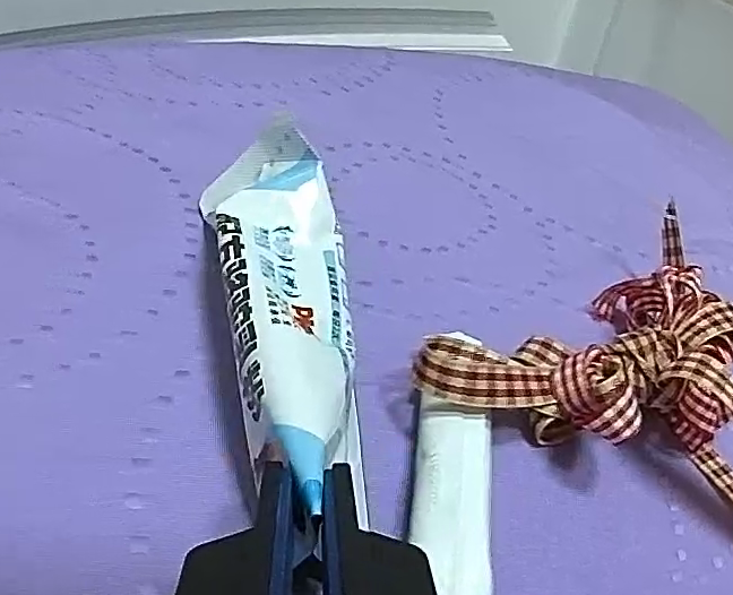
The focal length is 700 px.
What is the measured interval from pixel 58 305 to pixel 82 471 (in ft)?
0.18

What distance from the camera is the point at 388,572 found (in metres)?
0.09

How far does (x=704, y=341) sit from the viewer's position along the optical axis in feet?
0.56

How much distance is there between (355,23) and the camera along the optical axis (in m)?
0.70

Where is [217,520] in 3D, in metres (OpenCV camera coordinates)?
(-0.032, 0.048, 0.143)

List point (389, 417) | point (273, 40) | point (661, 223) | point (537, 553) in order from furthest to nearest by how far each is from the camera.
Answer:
point (273, 40) → point (661, 223) → point (389, 417) → point (537, 553)

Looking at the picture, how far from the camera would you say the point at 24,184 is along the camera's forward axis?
21.5 centimetres

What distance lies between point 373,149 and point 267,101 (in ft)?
0.17

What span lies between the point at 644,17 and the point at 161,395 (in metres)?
0.77

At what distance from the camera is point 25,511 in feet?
0.44

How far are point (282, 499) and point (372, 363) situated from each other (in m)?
0.07

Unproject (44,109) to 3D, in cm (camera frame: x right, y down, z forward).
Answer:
(-12.8, -7.7, 25.2)

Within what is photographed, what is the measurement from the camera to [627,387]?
15.7 centimetres

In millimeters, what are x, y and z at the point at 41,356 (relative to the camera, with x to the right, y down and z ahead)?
(-83, 15, 165)

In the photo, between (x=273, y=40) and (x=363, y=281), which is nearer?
(x=363, y=281)

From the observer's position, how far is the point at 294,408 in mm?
135

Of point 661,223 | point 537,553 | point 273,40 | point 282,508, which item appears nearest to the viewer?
point 282,508

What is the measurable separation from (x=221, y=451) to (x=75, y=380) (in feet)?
0.14

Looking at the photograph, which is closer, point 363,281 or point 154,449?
point 154,449

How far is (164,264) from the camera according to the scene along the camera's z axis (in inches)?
7.82

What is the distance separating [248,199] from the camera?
0.18 m

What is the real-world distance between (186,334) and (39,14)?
506mm

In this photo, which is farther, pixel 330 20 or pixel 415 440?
pixel 330 20
